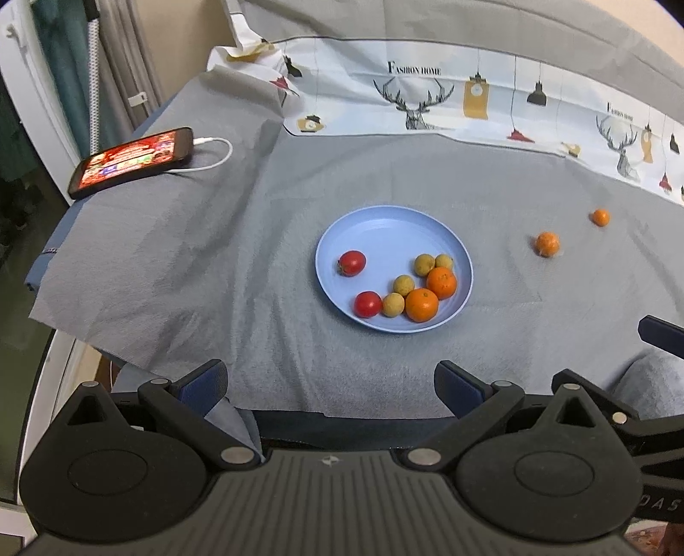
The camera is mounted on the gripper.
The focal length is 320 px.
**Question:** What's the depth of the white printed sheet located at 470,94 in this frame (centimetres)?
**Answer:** 60 cm

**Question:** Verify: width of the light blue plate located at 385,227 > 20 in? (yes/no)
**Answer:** no

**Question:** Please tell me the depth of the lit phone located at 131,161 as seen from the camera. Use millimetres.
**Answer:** 286 mm

